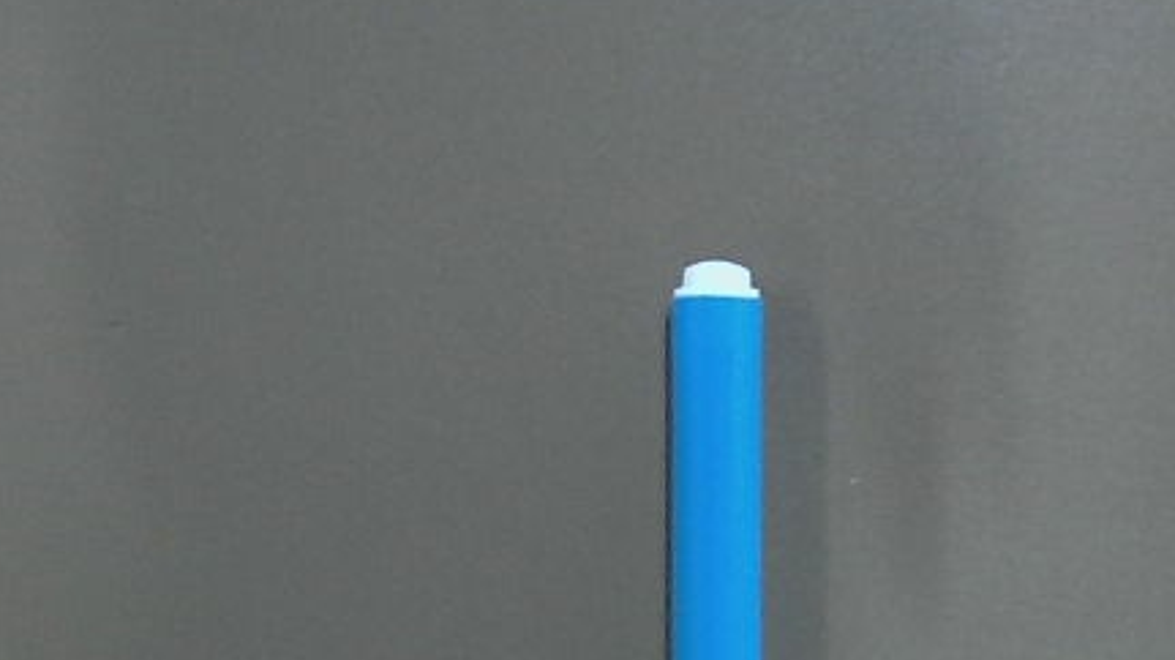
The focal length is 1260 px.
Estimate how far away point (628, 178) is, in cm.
23.2
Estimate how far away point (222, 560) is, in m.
0.231
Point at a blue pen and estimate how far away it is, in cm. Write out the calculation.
Location: (721, 312)
Opposite edges: (672, 635), (759, 635)
Apparent span = 759 - 672 = 87 px
Actual span ≈ 1.5 cm
Depth = focal length · actual span / apparent span = 1260 · 1.5 / 87 = 21.7 cm
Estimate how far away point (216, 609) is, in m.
0.231
